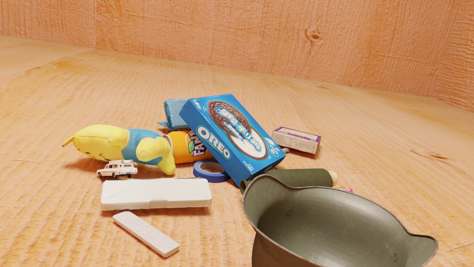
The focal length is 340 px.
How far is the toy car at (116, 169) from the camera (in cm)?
68.4
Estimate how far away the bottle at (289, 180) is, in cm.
73.6
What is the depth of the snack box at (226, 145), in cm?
85.6
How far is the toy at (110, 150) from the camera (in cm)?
74.5
